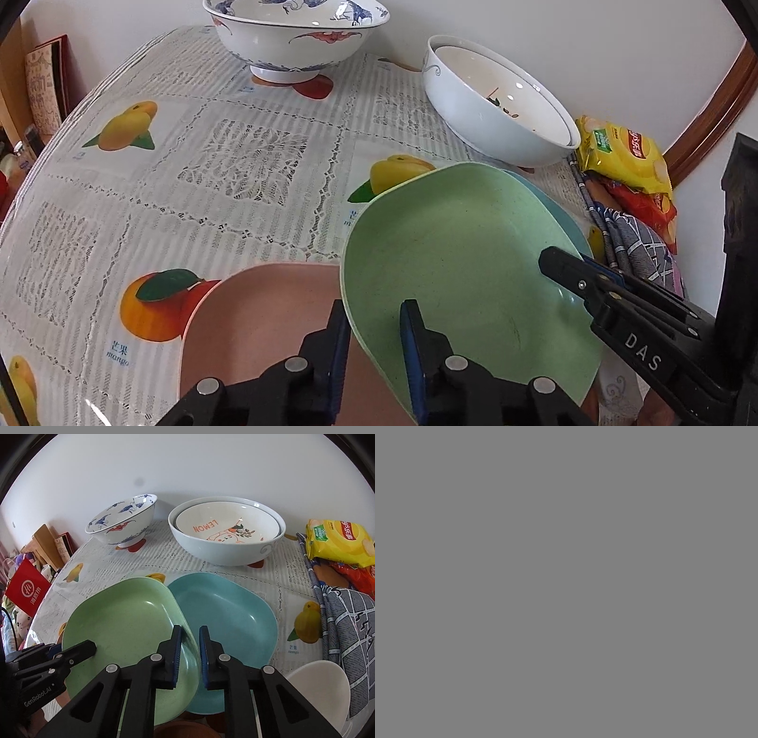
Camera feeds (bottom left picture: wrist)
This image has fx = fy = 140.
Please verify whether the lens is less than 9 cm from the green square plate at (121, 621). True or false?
false

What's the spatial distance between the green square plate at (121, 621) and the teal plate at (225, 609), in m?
0.121 m

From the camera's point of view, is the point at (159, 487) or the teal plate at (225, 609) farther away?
the point at (159, 487)

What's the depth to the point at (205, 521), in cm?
27.5 cm

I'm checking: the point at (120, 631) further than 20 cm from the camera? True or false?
false

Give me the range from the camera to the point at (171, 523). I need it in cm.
21.1 cm

